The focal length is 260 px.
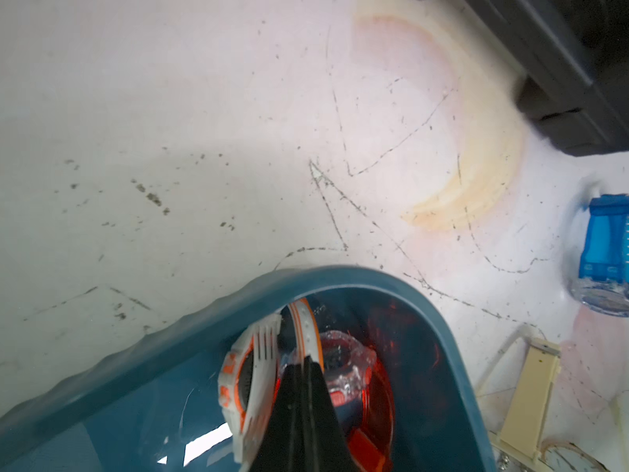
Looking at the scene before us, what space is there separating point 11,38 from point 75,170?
50mm

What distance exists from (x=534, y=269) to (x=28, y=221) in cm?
30.0

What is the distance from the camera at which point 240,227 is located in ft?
0.420

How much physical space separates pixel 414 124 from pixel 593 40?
0.097 m

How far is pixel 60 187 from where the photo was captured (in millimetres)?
101

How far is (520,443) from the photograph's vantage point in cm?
17.3

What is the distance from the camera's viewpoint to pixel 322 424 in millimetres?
68

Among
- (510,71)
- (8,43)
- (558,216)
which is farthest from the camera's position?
(558,216)

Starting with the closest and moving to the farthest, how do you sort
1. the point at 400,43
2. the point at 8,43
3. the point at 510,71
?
the point at 8,43 → the point at 400,43 → the point at 510,71

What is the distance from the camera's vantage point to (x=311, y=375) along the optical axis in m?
0.087

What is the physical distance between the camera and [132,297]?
11.3cm

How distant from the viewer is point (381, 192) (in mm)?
156

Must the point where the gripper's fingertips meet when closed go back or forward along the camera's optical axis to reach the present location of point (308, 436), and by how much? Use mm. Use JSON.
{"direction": "back", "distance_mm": 31}

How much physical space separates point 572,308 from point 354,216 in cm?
21.3

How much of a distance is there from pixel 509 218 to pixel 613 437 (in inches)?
9.24

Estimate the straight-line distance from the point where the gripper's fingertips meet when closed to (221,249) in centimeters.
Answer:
6.5

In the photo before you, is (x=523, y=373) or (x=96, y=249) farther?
(x=523, y=373)

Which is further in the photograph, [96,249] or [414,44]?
[414,44]

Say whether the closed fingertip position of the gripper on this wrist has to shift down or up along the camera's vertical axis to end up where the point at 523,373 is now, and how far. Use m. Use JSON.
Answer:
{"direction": "down", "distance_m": 0.040}

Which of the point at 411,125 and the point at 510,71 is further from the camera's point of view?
the point at 510,71

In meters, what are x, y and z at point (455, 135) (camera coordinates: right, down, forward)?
(0.089, -0.060, 0.173)

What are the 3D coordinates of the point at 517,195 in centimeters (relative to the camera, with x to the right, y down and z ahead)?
(14.5, -2.8, 19.7)

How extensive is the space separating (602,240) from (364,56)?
21.7 centimetres

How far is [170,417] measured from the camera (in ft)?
0.384

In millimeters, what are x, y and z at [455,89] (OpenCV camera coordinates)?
(89, -88, 171)

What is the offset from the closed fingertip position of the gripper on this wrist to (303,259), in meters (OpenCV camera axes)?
(-0.001, -0.037, 0.045)

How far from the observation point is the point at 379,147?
0.504 ft
